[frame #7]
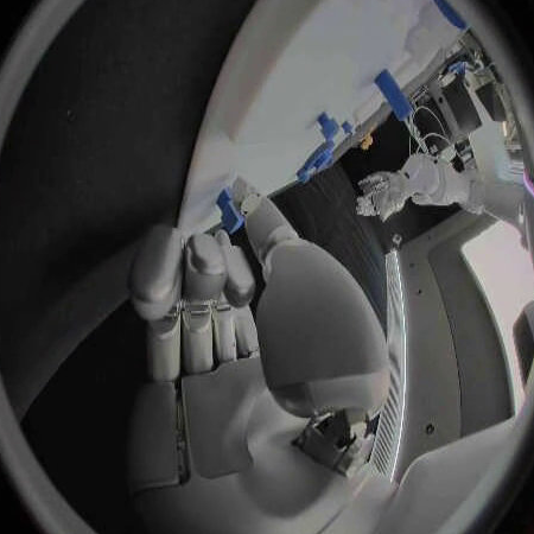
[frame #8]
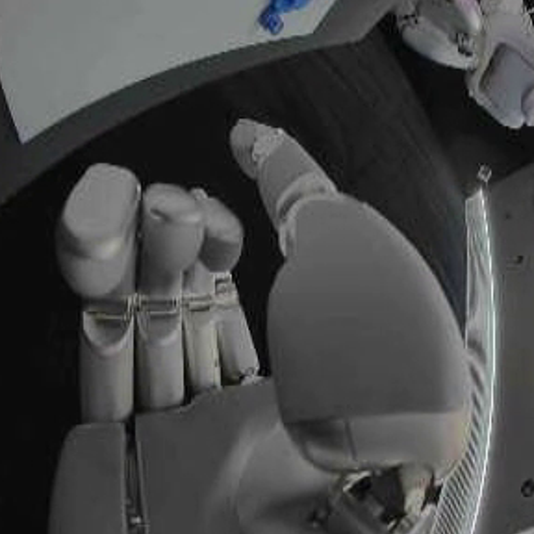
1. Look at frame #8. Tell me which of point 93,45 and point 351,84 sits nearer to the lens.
point 93,45
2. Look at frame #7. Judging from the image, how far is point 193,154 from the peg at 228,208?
5.0 cm
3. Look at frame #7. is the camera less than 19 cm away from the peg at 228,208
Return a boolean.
true
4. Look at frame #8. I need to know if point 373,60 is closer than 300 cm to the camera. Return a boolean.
true
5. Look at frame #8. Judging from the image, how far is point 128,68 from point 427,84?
294.8 cm
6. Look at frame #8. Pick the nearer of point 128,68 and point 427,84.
point 128,68
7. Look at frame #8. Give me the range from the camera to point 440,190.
180.3 cm
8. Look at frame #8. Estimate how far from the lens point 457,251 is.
179.9 cm
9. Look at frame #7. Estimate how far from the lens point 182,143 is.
5.9 cm
